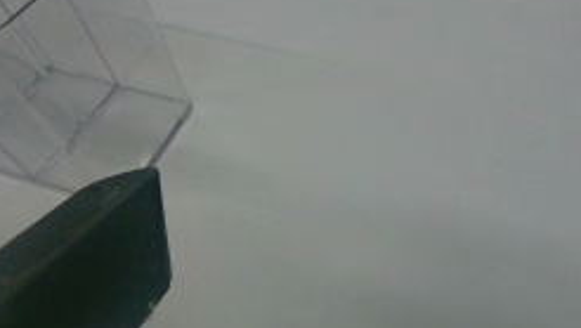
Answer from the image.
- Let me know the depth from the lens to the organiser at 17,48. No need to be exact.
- Approx. 16 cm
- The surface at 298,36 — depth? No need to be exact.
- Approx. 26 cm
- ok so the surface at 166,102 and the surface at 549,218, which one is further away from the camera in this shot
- The surface at 166,102
